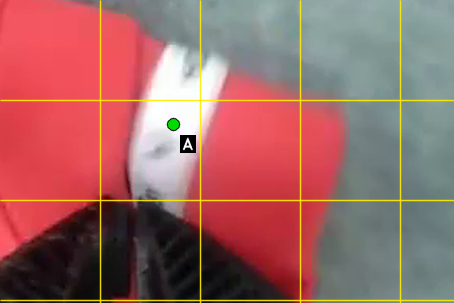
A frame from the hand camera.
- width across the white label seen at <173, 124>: 12 millimetres.
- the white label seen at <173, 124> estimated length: 27 millimetres.
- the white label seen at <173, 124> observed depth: 119 millimetres.
